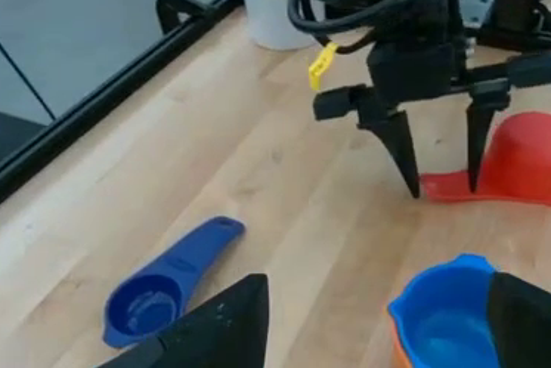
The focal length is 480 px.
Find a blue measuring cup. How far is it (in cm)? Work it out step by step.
Pixel: (146, 303)
Endpoints: (104, 335), (244, 230)
Span in the image = √((244 − 104)² + (335 − 230)²) = 175 px
Physical span ≈ 12.7 cm
Distance from the camera = focal length × physical span ÷ span in the image = 480 × 12.7 ÷ 175 = 34.8 cm
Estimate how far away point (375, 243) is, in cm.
38.0
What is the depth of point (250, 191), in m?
0.425
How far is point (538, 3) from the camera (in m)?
0.533
